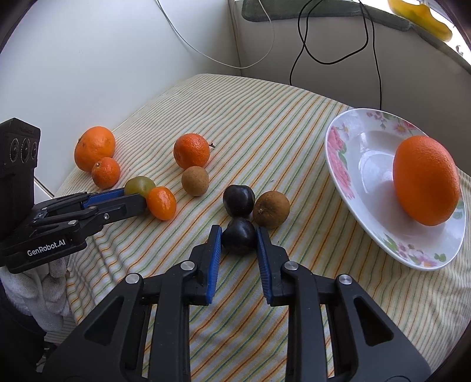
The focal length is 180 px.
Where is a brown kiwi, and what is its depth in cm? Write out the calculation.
Position in the image: (271, 208)
Edge pixels: (255, 203), (288, 216)
Size in pixels = √((288 - 255)² + (216 - 203)²) = 35 px
Actual size ≈ 2.4 cm
Depth = focal length × actual size / size in pixels = 180 × 2.4 / 35 = 12.3 cm
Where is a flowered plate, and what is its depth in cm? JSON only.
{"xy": [353, 164], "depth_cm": 13.6}
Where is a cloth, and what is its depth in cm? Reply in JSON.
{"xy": [294, 123], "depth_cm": 20.0}
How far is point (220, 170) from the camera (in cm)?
17.3
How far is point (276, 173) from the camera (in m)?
0.160
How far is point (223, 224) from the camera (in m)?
0.136
